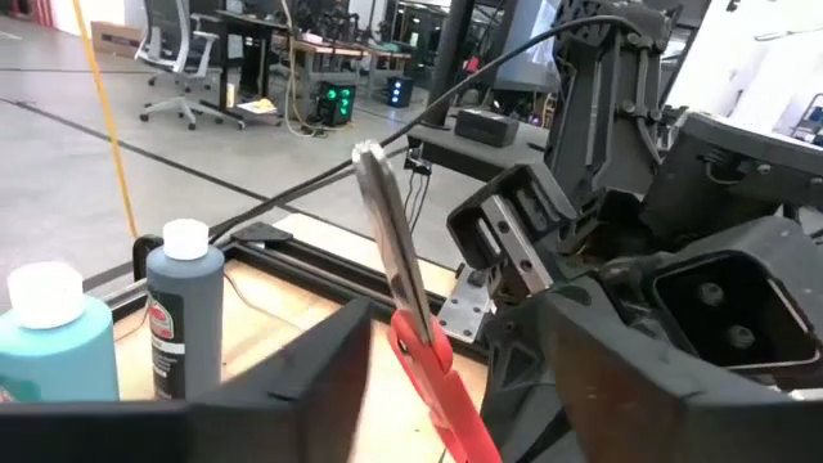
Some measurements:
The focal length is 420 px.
### What left-right and up-down translation of the end effector aligns it with the steel blade at column 390, row 245, leaving depth alone?
left: 15 mm, then up: 25 mm

